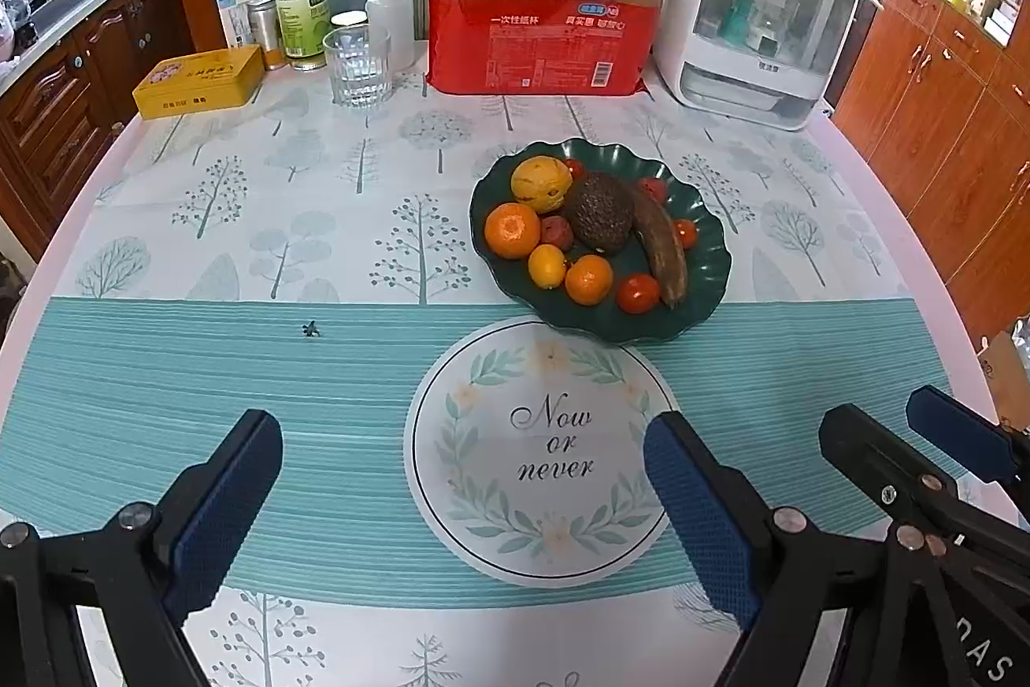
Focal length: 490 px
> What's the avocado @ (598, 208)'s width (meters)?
Around 0.062 meters across.
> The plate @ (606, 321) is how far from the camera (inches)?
14.5 inches or so.
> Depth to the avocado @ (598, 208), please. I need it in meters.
It's 0.382 meters away.
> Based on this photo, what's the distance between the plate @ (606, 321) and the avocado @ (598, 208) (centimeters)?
9.3 centimeters or so.
